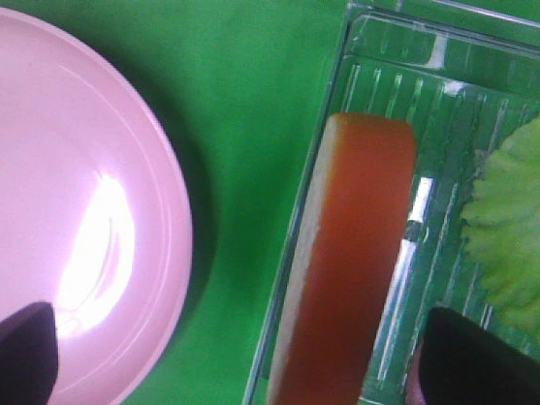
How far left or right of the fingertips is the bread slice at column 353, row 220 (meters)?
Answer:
It comes to 0.027 meters right.
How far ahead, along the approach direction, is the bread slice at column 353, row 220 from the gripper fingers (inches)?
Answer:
0.4 inches more.
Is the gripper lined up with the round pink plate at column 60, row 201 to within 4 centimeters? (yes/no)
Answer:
No.
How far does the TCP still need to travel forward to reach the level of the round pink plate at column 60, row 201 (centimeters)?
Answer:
That'd be 12.9 centimeters.
